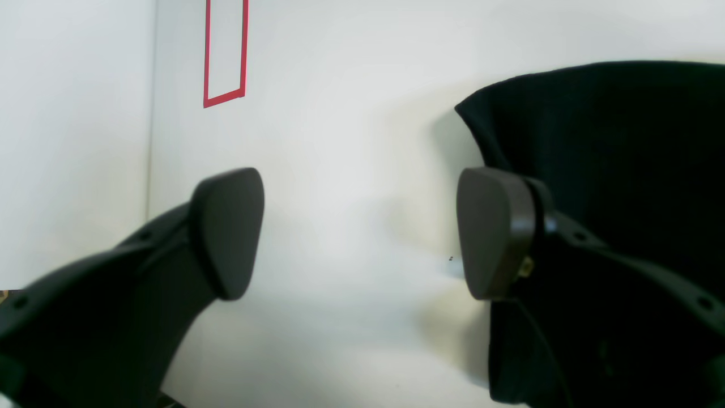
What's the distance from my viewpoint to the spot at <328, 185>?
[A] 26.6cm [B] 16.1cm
A
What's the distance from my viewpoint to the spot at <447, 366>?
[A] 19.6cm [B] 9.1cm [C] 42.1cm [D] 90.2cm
A
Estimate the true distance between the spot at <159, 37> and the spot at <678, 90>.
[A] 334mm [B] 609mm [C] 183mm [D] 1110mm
B
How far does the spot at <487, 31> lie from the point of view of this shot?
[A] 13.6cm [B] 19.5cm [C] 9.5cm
B
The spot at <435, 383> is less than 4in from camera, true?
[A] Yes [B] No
B
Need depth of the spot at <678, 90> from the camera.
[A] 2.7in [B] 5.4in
B
